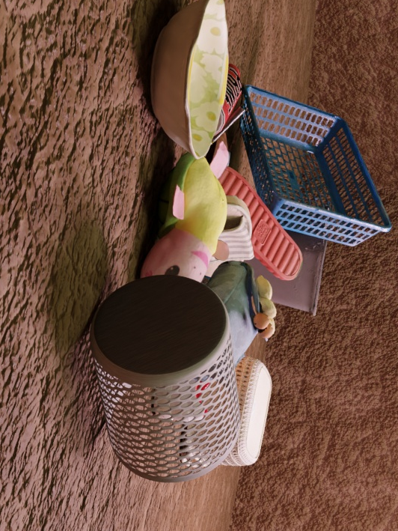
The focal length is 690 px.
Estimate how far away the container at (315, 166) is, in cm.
136.4
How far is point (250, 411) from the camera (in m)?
1.36
